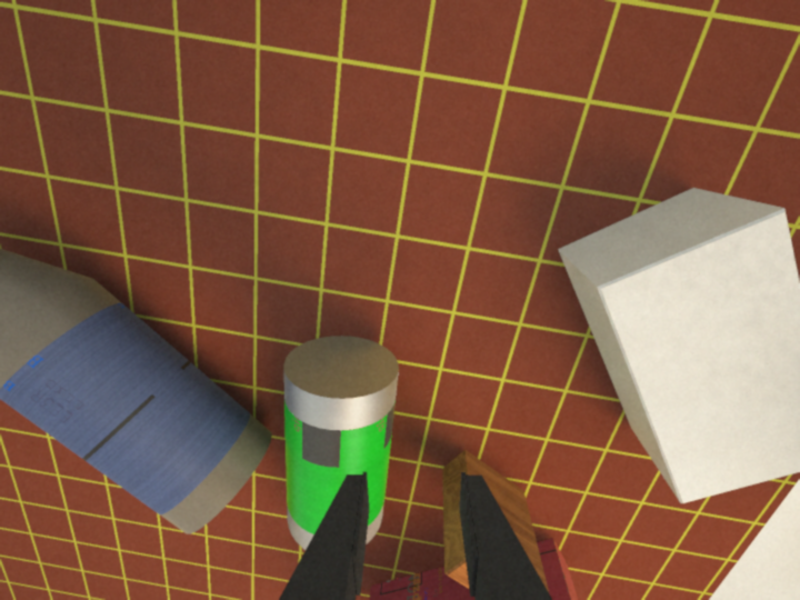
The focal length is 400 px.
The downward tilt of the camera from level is 67 degrees.
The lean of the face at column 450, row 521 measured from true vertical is 0 degrees.
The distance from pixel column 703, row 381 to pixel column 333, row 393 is 13 centimeters.
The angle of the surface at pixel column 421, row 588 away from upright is 0 degrees.
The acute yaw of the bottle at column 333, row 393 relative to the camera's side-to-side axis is 85 degrees.
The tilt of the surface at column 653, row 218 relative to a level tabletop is 90 degrees.
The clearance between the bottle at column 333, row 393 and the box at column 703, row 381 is 8 centimeters.
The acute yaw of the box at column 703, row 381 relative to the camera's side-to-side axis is 62 degrees.
